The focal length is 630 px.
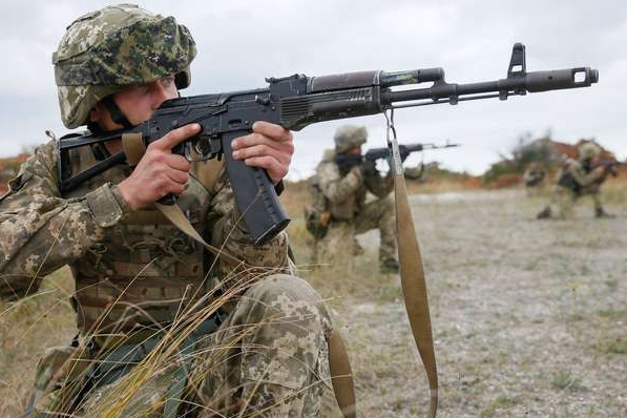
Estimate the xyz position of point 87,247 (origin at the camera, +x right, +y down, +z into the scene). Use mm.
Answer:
(-816, 138, 2256)

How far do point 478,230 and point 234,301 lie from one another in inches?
406

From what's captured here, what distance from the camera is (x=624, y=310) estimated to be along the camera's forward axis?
5.23 metres

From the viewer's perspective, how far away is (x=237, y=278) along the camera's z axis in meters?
2.43

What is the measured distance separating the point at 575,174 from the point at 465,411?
12.5 meters

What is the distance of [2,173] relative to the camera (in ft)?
25.1

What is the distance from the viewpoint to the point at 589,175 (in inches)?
575

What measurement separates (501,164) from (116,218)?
3153 centimetres

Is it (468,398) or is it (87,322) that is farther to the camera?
(468,398)

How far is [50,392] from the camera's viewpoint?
215cm

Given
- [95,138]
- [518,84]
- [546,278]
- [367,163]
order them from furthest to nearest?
[367,163], [546,278], [95,138], [518,84]

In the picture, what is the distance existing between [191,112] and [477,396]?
219 centimetres

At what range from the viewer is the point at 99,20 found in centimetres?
252

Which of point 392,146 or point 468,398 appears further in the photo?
point 468,398

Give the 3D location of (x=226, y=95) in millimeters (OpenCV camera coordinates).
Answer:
(-339, -442, 2441)

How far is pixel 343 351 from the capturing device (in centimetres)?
238

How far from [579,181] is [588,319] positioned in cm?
1028

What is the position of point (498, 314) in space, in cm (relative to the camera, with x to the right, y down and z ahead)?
(154, 88, 540)

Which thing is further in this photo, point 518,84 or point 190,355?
point 518,84

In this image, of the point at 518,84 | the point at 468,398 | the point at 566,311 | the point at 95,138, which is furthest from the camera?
the point at 566,311

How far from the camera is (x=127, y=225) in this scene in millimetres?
2544

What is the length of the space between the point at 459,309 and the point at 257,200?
3727mm

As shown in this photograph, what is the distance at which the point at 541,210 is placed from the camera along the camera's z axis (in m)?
16.0
